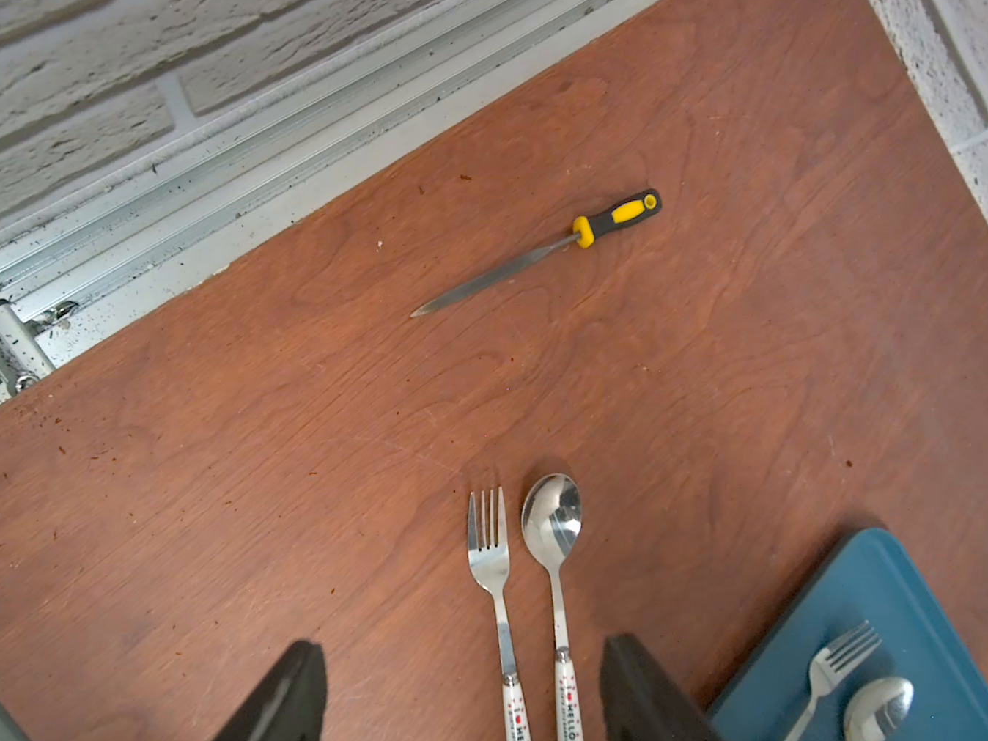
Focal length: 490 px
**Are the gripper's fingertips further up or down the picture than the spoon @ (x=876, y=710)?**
up

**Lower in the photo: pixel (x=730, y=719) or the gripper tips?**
pixel (x=730, y=719)

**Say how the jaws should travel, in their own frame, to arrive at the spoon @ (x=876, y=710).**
26.4 cm to the right, 23.9 cm down, 12.8 cm forward

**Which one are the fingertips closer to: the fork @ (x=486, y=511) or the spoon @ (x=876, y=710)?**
fork

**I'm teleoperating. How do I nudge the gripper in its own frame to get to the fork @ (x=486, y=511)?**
1.0 cm to the right, 10.5 cm down, 15.3 cm forward

